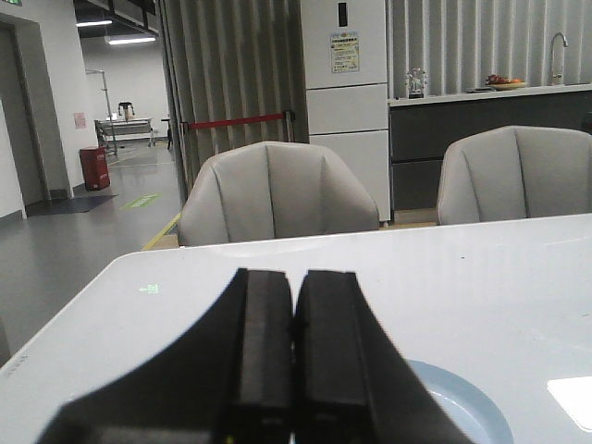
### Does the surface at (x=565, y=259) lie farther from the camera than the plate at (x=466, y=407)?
Yes

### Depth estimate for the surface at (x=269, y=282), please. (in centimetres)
11.0 centimetres

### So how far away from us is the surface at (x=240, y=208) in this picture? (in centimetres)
116.7 centimetres

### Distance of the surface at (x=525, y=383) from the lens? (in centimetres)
42.9 centimetres

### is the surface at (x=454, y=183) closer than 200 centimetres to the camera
Yes

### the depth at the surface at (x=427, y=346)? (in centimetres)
50.3 centimetres

